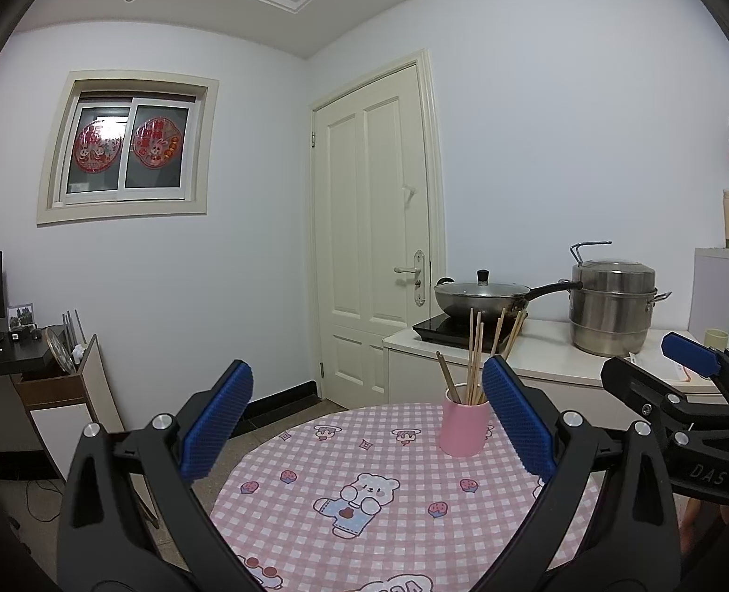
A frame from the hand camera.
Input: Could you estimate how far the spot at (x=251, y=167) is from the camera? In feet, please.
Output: The depth is 4.9 feet.
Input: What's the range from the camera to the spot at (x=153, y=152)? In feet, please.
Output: The depth is 3.7 feet.
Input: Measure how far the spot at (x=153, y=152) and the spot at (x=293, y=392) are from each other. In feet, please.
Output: ~5.7 feet
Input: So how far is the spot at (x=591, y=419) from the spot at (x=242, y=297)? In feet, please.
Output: approx 5.4 feet
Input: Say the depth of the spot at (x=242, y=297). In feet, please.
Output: Maybe 5.1 feet.
